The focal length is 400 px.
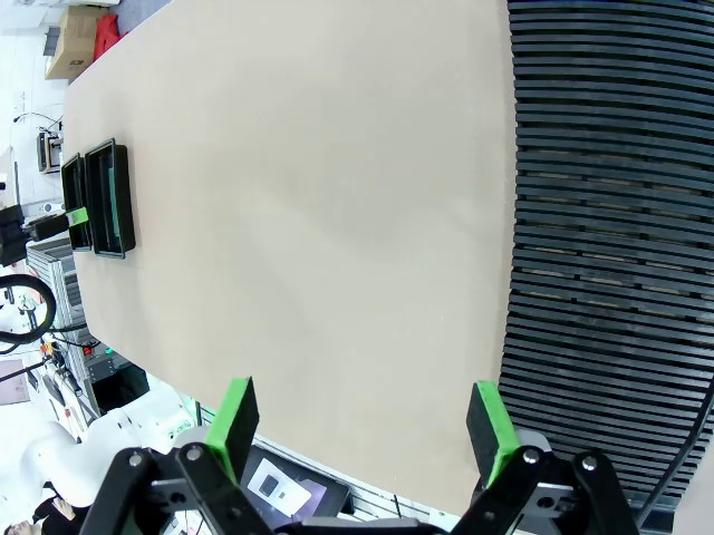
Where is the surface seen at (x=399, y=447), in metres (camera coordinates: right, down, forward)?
(0.043, 0.169, 0.373)

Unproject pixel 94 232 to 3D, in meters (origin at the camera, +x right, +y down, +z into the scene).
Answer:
(-0.473, -0.083, 0.608)

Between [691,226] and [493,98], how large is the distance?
0.16 m

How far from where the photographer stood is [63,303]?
1496 millimetres

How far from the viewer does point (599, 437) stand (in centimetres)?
24.0

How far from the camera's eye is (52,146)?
2.28 meters

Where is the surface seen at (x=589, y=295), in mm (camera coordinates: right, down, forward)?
(151, 11, 228)

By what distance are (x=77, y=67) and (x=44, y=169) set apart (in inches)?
32.40

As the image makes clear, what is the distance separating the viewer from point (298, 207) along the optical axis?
1.207ft

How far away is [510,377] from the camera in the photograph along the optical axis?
0.27 m

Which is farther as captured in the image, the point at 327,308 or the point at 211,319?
the point at 211,319

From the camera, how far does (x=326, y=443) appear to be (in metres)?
0.43

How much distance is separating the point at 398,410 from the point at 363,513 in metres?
0.41

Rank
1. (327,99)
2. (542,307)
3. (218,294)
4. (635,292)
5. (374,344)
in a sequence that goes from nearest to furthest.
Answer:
(635,292) → (542,307) → (327,99) → (374,344) → (218,294)

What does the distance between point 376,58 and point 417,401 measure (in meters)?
0.30

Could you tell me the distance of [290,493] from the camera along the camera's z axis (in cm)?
65.4

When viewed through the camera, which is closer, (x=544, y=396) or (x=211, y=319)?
(x=544, y=396)

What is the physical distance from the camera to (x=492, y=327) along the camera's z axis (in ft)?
0.96

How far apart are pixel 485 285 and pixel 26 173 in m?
3.46

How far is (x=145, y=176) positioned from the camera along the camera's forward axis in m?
0.51

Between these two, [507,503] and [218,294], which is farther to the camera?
[218,294]

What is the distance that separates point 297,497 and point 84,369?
1.57 meters

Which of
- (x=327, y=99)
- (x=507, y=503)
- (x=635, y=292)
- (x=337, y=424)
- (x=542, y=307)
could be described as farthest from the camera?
(x=337, y=424)
